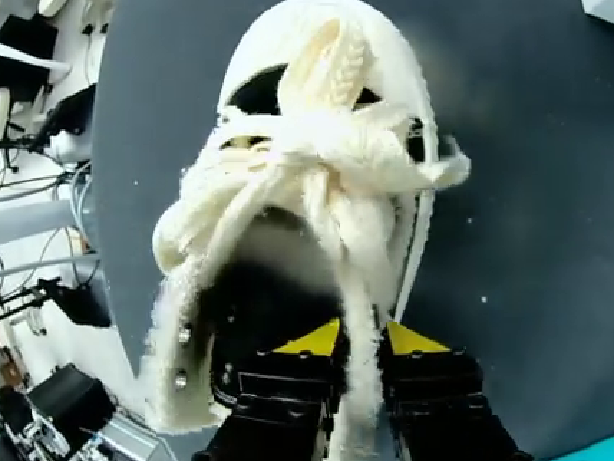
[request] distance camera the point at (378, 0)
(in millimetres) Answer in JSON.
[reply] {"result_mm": 129}
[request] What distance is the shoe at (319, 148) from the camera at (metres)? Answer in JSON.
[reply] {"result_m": 0.082}
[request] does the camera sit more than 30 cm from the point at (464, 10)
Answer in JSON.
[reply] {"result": false}
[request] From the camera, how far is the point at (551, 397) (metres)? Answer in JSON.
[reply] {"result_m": 0.147}
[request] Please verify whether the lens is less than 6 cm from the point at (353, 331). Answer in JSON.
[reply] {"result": false}
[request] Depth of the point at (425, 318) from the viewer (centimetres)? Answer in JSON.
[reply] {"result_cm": 15.7}
